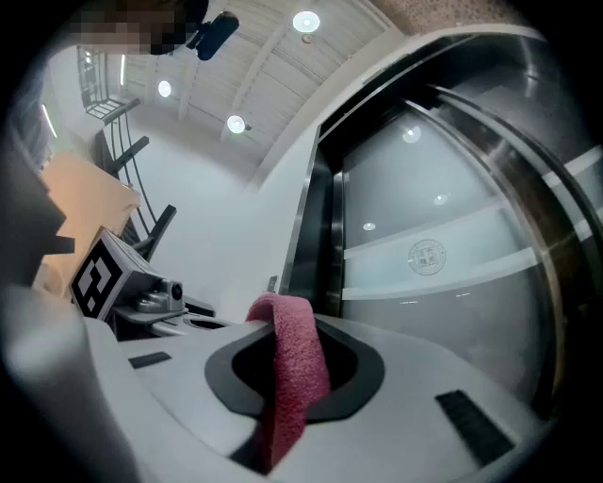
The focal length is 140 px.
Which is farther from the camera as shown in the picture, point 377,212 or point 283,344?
point 377,212

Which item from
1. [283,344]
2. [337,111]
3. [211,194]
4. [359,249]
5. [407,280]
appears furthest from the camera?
[211,194]

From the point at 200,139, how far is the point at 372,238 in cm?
585.3

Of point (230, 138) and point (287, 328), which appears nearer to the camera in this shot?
point (287, 328)

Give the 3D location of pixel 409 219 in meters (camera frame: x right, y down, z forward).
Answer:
(0.346, -0.072, 0.391)

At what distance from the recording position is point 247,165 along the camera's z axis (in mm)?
4400

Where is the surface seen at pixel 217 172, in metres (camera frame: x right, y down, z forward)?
(-2.536, -2.108, 3.710)

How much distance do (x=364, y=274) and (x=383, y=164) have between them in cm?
52.6

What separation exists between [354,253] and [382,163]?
46.7 cm

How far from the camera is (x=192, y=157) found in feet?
10.90

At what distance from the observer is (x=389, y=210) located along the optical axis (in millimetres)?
465

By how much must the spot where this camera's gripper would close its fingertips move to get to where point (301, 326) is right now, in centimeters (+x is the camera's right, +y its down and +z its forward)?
(0.7, -0.5, -3.2)

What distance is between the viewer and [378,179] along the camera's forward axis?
571 millimetres

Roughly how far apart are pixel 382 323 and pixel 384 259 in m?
0.19

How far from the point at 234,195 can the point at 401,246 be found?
14.151 feet

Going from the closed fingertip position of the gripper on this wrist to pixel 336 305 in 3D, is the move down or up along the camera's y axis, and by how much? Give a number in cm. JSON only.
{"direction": "down", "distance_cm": 17.1}

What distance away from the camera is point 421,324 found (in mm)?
251

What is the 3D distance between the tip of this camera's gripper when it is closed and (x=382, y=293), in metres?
0.37

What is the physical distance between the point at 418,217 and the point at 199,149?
218.81 inches

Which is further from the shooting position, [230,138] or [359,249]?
[230,138]

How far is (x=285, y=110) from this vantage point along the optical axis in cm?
310.4

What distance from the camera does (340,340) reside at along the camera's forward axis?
0.207 feet

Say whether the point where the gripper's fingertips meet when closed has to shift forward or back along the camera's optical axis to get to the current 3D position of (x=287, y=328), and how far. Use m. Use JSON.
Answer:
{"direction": "back", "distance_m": 0.035}

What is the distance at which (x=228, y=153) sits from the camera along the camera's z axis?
161.08 inches

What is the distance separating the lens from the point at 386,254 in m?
0.41

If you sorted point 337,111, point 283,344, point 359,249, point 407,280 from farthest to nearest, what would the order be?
1. point 337,111
2. point 359,249
3. point 407,280
4. point 283,344

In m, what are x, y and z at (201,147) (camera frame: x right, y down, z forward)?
(-3.213, -3.032, 3.547)
